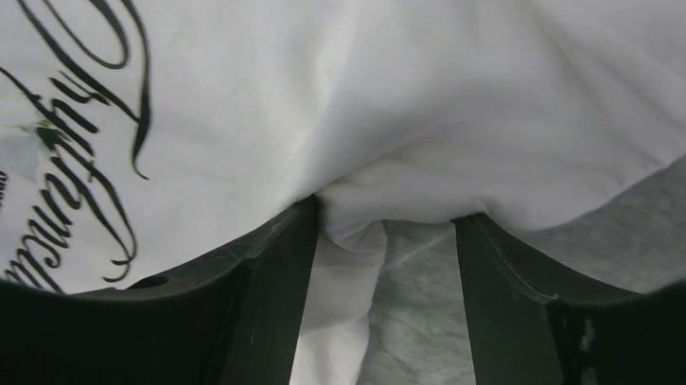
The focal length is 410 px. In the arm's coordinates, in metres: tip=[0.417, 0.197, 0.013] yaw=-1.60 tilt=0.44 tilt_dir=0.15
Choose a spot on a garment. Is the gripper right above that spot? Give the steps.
Garment: pixel (431, 77)
Where the gripper would land: (386, 207)
Error right in the picture ≈ 0.016 m
Error up in the picture ≈ 0.048 m
Picture right, in the arm's axes = (cos(yaw), sin(yaw)) = (cos(-1.60), sin(-1.60)) = (-0.029, -1.000)
Picture up, in the arm's axes = (-sin(yaw), cos(yaw)) = (1.000, -0.029)
Move = error right × picture right + error up × picture up = 0.016 × (-0.029, -1.000) + 0.048 × (1.000, -0.029) = (0.048, -0.017) m
Target = tip + move = (0.417, 0.197) + (0.048, -0.017) = (0.465, 0.180) m
Distance to move = √(0.048² + (-0.017)²) = 0.051 m
Lined up (within 0.02 m)? 0.051 ≥ 0.02, so no
